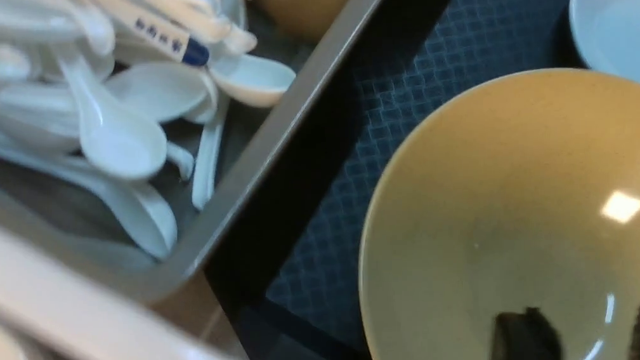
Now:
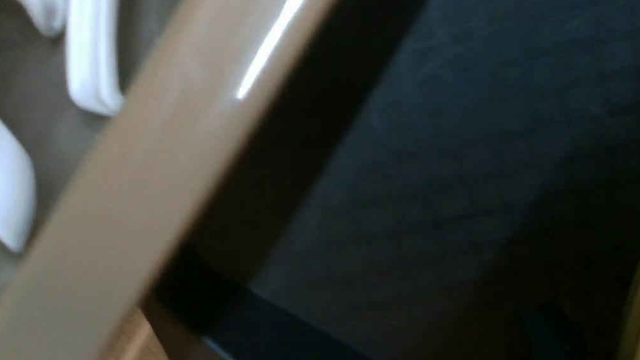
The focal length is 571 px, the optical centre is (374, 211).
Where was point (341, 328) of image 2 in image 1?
[313, 321]
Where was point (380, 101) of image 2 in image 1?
[328, 211]
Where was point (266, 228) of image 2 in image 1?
[276, 270]
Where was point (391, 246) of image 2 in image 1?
[336, 278]
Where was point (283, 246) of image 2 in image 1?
[284, 279]
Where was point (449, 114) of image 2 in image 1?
[359, 216]
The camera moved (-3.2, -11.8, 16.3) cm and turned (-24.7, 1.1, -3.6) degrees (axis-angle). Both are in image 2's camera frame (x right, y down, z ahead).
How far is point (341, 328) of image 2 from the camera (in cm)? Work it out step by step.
Same point in image 1: (313, 321)
Lens distortion: small
With the camera's turn undone = (313, 321) rotated by (24.7, -1.1, 3.6) degrees = (302, 66)
Parallax in y = 66 − 328 = -262 px
Pixels from centre = 66 − 211 = -145 px
Depth = (focal length × move down − pixels from centre × move ahead) / parallax = (571 × (-11.8) − (-145) × 16.3) / (-262) = (-6737.8 − (-2363.5)) / (-262) = -4374.3 / (-262) = 16.7 cm
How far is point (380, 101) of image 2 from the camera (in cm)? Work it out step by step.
Same point in image 1: (328, 211)
Lens distortion: small
With the camera's turn undone = (328, 211) rotated by (24.7, -1.1, 3.6) degrees = (320, -55)
Parallax in y = -55 − 101 = -156 px
Pixels from centre = -55 − 211 = -266 px
Depth = (focal length × move down − pixels from centre × move ahead) / parallax = (571 × (-11.8) − (-266) × 16.3) / (-156) = (-6737.8 − (-4335.8)) / (-156) = -2402 / (-156) = 15.4 cm
